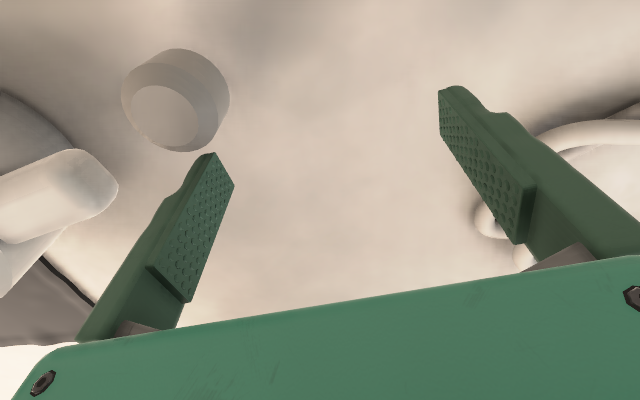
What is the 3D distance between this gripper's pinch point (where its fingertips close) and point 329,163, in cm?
6.2

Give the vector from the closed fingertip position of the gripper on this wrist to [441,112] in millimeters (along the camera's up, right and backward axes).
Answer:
(10, 49, 17)

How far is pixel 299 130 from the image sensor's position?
19.0 cm

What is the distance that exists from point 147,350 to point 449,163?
0.655 feet

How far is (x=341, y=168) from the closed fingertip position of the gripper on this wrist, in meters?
0.066

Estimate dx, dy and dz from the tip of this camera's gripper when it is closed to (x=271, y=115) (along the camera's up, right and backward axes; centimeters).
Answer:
(2.5, -3.2, -4.1)

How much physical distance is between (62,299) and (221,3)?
1.079 ft

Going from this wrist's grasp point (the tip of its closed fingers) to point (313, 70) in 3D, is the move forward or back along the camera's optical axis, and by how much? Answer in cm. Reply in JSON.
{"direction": "forward", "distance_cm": 2.4}

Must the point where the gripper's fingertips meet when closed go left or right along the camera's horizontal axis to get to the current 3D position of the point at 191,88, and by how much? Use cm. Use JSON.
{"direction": "left", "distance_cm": 4.9}

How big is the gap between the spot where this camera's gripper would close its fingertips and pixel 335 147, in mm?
55

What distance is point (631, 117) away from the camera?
6.77 inches

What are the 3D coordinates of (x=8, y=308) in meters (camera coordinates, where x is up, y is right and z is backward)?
(-0.114, -0.327, -0.315)

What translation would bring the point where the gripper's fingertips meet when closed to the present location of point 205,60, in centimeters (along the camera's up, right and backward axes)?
(3.1, -5.0, 1.9)

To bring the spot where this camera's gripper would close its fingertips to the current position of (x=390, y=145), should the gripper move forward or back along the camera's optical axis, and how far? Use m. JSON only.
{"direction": "forward", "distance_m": 0.053}

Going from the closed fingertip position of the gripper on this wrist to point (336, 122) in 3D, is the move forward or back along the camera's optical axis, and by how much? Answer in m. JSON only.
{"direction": "forward", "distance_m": 0.043}

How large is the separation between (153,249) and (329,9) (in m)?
0.136

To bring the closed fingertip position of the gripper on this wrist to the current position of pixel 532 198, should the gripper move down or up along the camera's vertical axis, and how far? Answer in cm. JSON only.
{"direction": "down", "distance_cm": 2.7}

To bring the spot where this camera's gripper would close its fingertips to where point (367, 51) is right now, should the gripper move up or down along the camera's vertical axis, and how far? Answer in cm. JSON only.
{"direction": "up", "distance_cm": 5.3}

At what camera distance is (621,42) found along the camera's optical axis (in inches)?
6.22

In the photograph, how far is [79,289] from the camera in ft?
0.983
